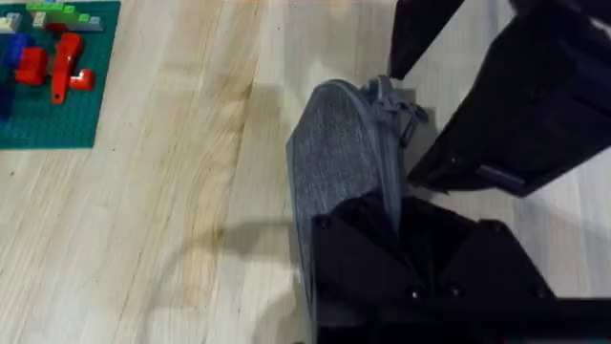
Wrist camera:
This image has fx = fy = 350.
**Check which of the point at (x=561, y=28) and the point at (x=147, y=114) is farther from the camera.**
the point at (x=147, y=114)

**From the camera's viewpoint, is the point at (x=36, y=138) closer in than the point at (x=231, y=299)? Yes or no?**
no

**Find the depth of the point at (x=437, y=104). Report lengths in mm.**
309 mm

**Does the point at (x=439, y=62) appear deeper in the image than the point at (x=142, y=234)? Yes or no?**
yes

